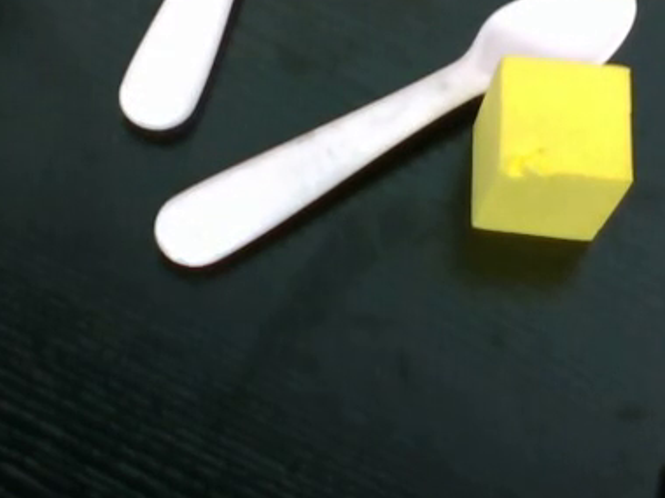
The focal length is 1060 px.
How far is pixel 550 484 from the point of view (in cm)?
27.3

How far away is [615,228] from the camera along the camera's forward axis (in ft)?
1.006

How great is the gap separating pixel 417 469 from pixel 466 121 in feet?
0.350

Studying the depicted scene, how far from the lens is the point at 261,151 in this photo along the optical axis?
1.001ft

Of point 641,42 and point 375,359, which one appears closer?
point 375,359

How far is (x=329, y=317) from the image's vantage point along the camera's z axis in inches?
11.24

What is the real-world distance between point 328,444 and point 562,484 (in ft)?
0.199

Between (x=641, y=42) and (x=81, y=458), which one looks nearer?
(x=81, y=458)

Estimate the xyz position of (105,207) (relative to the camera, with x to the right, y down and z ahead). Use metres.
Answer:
(-0.063, -0.012, 0.292)

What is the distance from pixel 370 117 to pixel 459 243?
1.74 inches

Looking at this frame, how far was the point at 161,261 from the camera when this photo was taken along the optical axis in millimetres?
287

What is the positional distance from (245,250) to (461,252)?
0.060m

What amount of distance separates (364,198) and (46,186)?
0.089 meters

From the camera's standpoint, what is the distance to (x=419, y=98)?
308 millimetres

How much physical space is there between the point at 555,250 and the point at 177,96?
0.383 ft

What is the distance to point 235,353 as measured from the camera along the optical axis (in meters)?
0.278

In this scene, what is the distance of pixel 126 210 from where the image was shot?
29.3 cm

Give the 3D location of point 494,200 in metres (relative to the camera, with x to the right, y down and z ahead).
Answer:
(0.044, -0.013, 0.287)

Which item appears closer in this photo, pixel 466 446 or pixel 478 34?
pixel 466 446

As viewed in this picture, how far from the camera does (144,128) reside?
0.998ft

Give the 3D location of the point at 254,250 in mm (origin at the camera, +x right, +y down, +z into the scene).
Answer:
(-21, 0, 291)
